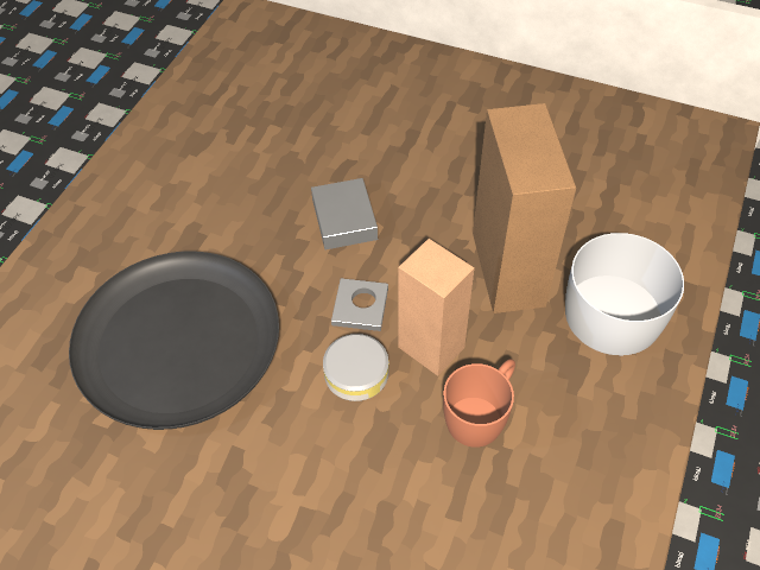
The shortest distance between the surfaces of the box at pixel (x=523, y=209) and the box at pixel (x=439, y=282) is 7.0 cm.
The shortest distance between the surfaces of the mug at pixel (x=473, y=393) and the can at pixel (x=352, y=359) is 8.3 cm.
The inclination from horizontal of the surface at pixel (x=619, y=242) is 89 degrees.
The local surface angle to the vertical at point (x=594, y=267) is 6 degrees.
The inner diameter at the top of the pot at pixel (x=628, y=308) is 13.9 cm.
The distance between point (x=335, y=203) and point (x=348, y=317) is 19.2 cm.
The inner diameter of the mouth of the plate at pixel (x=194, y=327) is 27.4 cm.
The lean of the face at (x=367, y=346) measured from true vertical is 89 degrees.
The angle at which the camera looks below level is 54 degrees.
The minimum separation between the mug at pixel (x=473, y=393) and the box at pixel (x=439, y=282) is 3.7 cm.
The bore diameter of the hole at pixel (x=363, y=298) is 3.4 cm.
